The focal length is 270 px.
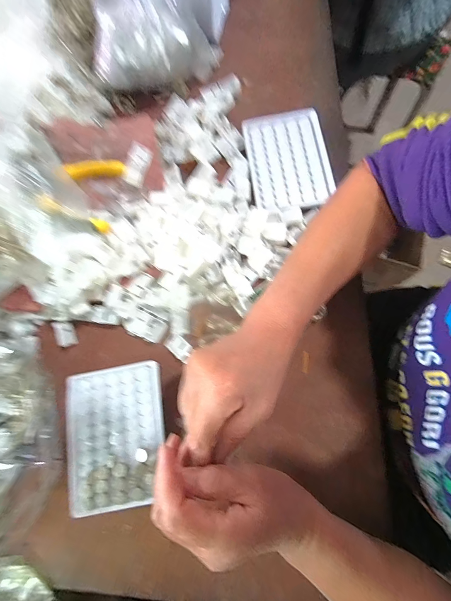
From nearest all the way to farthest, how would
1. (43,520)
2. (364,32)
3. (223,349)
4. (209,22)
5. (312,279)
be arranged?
1. (223,349)
2. (312,279)
3. (43,520)
4. (209,22)
5. (364,32)

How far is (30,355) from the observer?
0.312 m

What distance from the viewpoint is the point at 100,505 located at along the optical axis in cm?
26.1

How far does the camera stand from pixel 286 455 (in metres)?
0.273

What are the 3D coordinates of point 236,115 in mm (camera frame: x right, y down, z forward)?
(15, -268, 396)

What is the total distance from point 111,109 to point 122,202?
0.706 feet

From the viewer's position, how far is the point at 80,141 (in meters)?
0.342

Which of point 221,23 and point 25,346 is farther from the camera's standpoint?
point 221,23

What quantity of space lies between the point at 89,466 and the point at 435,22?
1003 mm

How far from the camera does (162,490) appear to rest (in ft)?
0.575

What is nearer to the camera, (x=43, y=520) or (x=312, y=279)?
(x=312, y=279)

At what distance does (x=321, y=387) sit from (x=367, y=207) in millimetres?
184

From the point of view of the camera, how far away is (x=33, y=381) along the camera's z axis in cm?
29.2

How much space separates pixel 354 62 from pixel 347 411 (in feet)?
2.704

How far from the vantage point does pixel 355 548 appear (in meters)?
0.209

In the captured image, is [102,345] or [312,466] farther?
[102,345]

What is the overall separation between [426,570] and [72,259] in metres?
0.413

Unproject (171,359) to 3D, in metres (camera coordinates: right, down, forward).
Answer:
(-0.060, 0.066, 0.307)

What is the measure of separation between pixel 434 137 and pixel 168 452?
1.073ft

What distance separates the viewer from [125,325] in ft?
1.041

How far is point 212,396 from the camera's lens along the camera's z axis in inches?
7.34

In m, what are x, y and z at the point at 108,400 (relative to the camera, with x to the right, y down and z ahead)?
(-0.124, 0.106, 0.289)

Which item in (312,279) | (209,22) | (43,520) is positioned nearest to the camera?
(312,279)
